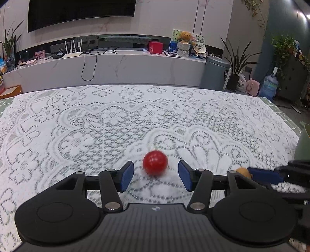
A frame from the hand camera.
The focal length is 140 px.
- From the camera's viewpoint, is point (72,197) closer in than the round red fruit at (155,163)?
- yes
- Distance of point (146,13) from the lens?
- That's 1164 mm.
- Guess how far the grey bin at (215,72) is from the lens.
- I'd estimate 1264 mm.
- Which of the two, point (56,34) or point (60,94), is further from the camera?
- Farther: point (56,34)
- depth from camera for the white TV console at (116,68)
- Somewhere near 1272 mm.
